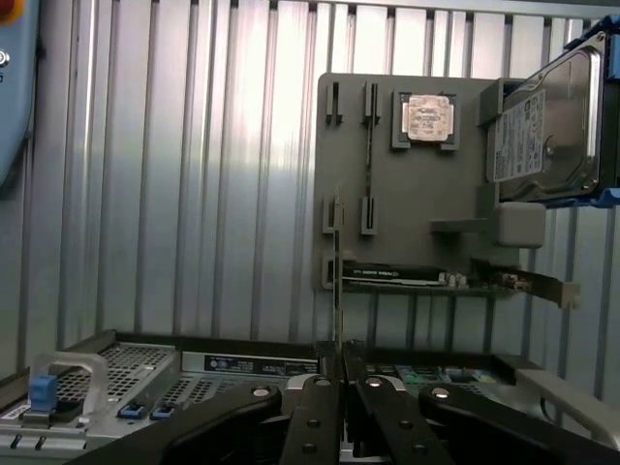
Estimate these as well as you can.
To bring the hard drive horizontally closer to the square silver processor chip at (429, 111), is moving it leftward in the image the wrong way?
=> no
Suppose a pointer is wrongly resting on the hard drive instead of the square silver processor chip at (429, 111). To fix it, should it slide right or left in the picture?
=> left
